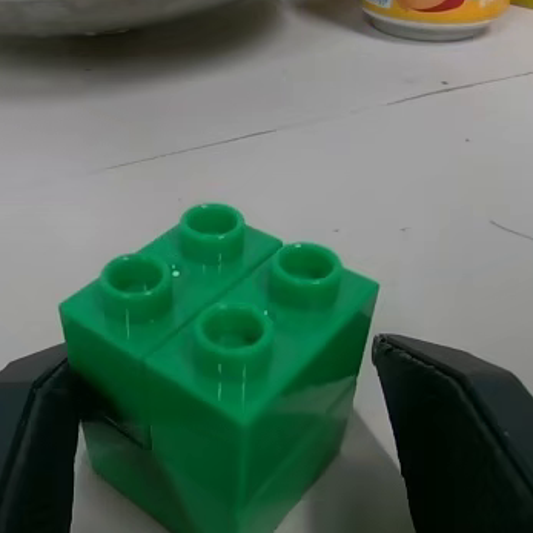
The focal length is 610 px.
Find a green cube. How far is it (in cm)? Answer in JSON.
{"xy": [217, 395], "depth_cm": 7.4}
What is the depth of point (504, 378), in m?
0.08
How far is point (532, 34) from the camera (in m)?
0.26
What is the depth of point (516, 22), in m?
0.27
